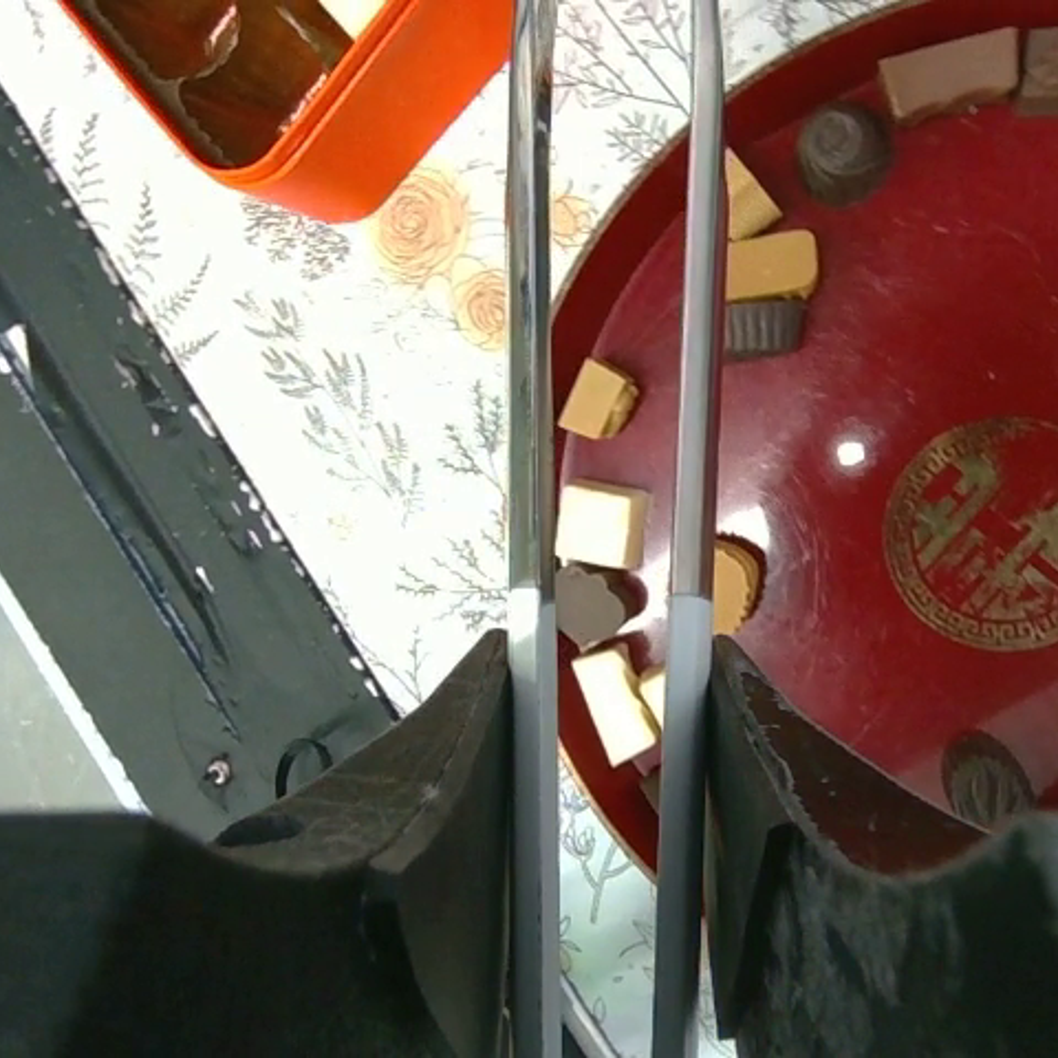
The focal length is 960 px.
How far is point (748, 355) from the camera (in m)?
0.285
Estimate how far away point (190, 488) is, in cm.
36.2
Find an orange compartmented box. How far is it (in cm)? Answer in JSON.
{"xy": [325, 100], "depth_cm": 27.2}
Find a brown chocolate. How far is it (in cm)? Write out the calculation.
Location: (845, 142)
Edge pixels: (844, 104), (844, 203)
Span in pixels = 203 − 104 = 99 px
Physical span ≈ 2.7 cm
Distance = focal length × physical span ÷ span in pixels = 960 × 2.7 ÷ 99 = 26.2 cm
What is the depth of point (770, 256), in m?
0.277
